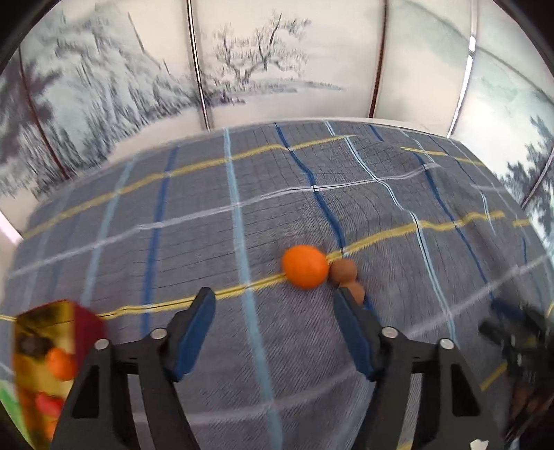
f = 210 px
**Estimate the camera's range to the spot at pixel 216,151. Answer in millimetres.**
339

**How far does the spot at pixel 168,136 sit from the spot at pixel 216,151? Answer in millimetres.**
266

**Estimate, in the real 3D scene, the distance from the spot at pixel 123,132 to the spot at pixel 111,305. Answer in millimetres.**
485

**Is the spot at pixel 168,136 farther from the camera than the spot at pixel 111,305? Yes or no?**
Yes

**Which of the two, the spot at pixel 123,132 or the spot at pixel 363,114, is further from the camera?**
spot at pixel 363,114

